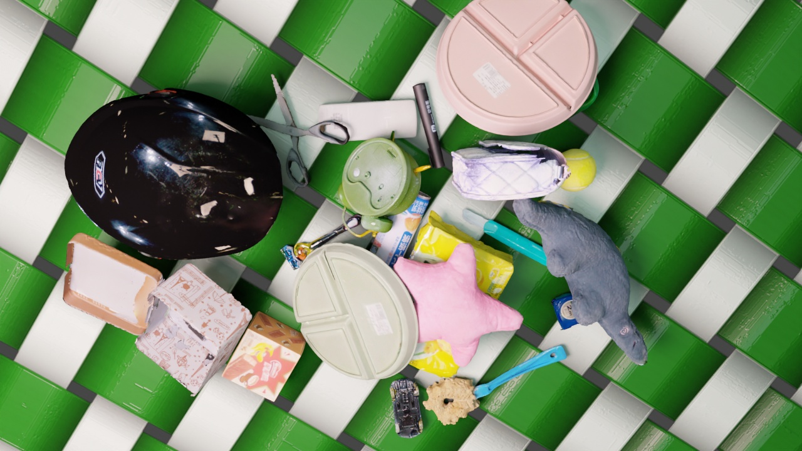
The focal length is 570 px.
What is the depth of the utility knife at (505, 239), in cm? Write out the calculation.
Edge pixels: (462, 212), (546, 257)
Real size across the view ≈ 15.3 cm
Apparent size = √((546 - 462)² + (257 - 212)²) = 95 px
Depth = focal length · real size / apparent size = 570 · 15.3 / 95 = 91.8 cm
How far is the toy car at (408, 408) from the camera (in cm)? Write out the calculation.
Edge pixels: (402, 379), (411, 438)
Real size across the view ≈ 10.2 cm
Apparent size = √((411 - 402)² + (438 - 379)²) = 60 px
Depth = focal length · real size / apparent size = 570 · 10.2 / 60 = 96.9 cm
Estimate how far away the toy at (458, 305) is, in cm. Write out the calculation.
Edge pixels: (399, 258), (470, 360)
Real size across the view ≈ 18.5 cm
Apparent size = √((470 - 399)² + (360 - 258)²) = 124 px
Depth = focal length · real size / apparent size = 570 · 18.5 / 124 = 85.0 cm
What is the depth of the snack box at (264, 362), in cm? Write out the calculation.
Edge pixels: (283, 323), (247, 389)
Real size across the view ≈ 12.2 cm
Apparent size = √((283 - 247)² + (389 - 323)²) = 75 px
Depth = focal length · real size / apparent size = 570 · 12.2 / 75 = 92.7 cm
